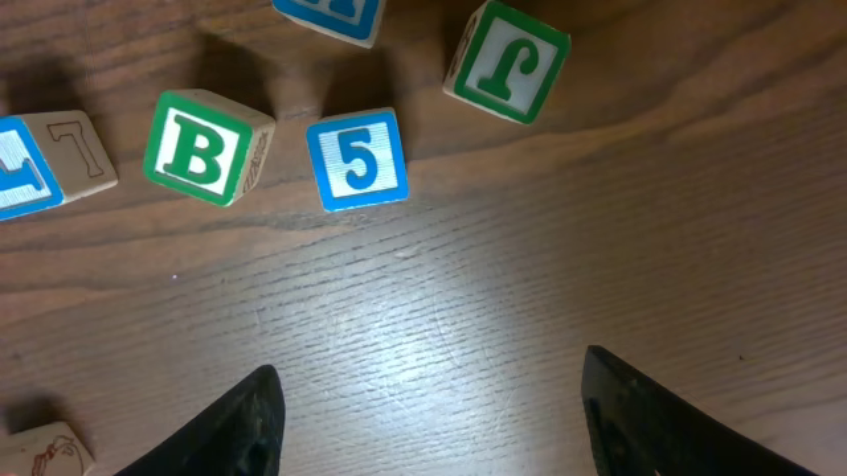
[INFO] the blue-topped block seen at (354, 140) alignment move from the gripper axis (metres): 0.022 left and 0.041 up
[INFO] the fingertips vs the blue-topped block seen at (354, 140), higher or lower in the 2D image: lower
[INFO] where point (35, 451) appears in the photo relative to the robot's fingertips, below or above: below
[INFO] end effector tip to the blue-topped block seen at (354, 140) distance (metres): 0.083
